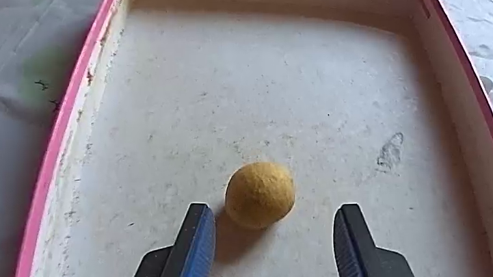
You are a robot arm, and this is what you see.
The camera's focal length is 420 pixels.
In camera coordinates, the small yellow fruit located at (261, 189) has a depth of 14.9 cm.
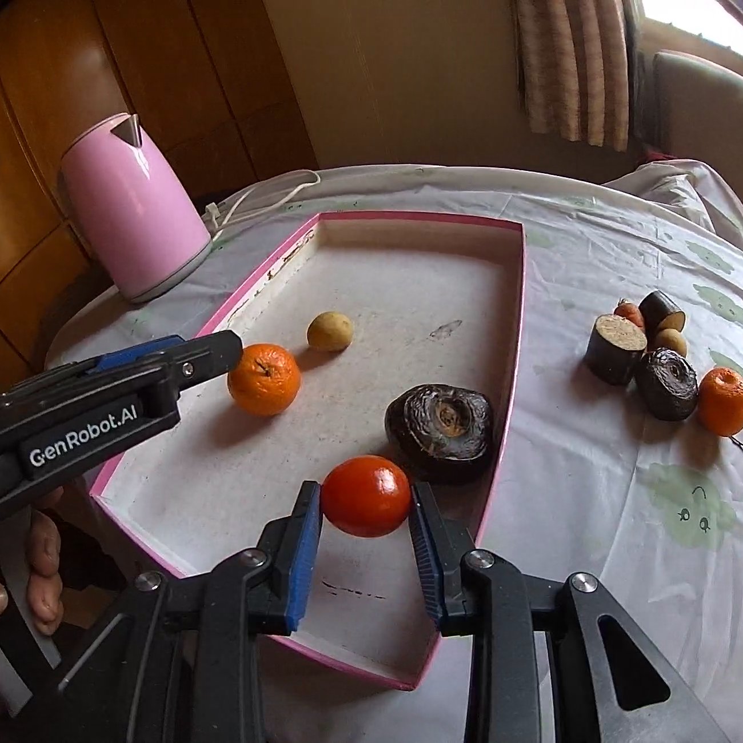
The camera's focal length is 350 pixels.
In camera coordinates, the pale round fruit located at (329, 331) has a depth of 20.0 cm.
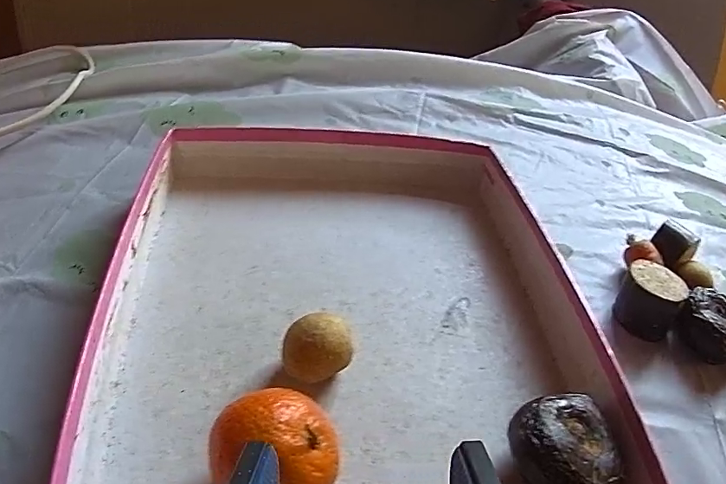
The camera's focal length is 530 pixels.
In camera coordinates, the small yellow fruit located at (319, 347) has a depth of 18.5 cm.
